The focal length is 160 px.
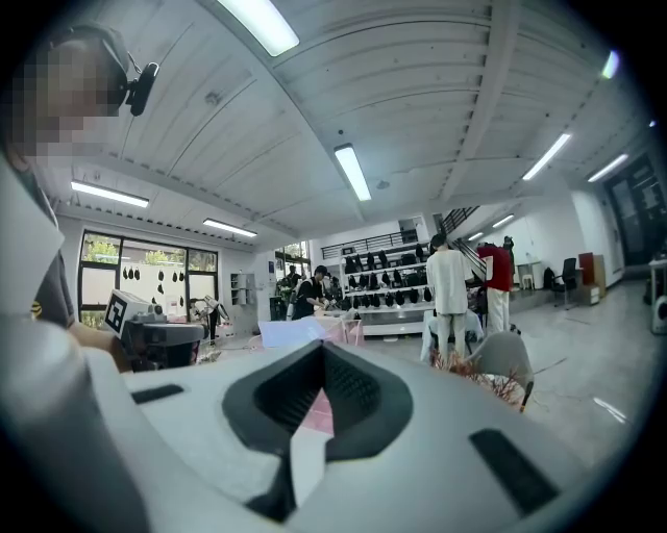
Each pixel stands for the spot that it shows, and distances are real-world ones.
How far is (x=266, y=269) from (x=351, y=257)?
353.1 cm

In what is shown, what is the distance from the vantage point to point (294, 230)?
4199mm

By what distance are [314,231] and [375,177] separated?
2317mm

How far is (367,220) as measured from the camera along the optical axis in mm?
3705

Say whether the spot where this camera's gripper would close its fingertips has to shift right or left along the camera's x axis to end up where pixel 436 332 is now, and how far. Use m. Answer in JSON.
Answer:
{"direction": "right", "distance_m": 1.302}

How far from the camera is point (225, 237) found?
158.69 inches

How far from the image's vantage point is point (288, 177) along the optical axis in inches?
82.79

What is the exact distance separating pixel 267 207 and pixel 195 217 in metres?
1.600

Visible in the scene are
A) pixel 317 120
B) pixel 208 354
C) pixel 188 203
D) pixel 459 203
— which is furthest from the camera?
pixel 459 203

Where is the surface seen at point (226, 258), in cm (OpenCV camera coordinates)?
(-293.8, -23.3, 420.4)

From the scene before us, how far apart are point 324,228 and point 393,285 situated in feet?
7.499

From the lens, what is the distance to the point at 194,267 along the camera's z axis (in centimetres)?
353.4

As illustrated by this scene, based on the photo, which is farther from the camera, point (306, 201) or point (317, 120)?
point (306, 201)

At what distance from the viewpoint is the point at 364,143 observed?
62.69 inches

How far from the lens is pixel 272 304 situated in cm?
515.0

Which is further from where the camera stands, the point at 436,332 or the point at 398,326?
the point at 398,326

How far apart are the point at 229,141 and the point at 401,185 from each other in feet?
8.949

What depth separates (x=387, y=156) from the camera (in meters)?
1.825

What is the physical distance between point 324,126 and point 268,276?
197.23 inches

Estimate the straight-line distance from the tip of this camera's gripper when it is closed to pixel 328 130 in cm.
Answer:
200.1

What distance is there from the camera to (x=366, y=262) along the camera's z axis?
317.0 cm

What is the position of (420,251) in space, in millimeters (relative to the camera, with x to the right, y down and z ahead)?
(1768, -284, 2683)

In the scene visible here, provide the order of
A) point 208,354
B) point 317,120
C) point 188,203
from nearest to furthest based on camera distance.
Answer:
1. point 317,120
2. point 208,354
3. point 188,203

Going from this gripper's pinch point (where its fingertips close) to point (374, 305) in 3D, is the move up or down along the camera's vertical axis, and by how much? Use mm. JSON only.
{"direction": "down", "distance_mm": 710}

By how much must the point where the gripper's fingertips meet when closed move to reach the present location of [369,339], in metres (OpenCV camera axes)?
(0.919, 1.498, 2.972)

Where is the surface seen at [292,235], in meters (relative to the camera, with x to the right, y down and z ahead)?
(-0.917, -0.835, 4.165)

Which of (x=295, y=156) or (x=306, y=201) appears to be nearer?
(x=295, y=156)
